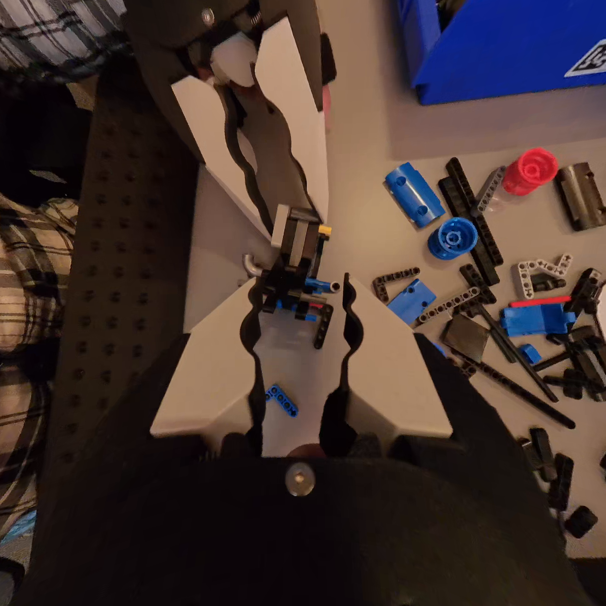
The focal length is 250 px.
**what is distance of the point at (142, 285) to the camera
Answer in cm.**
Close to 21.3 cm.

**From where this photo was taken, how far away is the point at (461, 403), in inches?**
It's about 2.7 in away.

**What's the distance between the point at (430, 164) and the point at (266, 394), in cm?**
Straight line: 25.0 cm.

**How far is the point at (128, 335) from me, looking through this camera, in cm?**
The point at (128, 335) sits about 20.9 cm away.

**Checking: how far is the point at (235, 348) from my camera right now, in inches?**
It's about 3.3 in away.

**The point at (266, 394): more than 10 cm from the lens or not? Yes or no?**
yes

